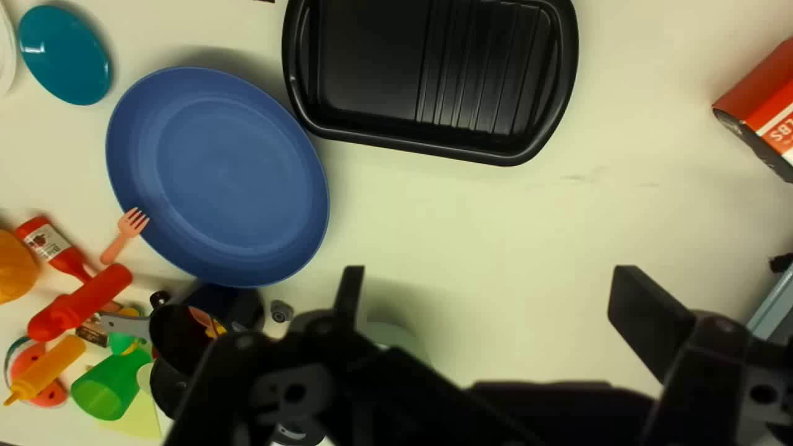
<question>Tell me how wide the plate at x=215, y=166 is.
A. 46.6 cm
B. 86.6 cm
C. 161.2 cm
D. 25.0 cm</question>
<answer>D. 25.0 cm</answer>
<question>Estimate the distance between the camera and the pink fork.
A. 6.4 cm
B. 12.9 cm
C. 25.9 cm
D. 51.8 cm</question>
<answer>D. 51.8 cm</answer>
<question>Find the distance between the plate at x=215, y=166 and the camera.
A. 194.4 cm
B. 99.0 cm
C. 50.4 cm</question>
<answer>C. 50.4 cm</answer>
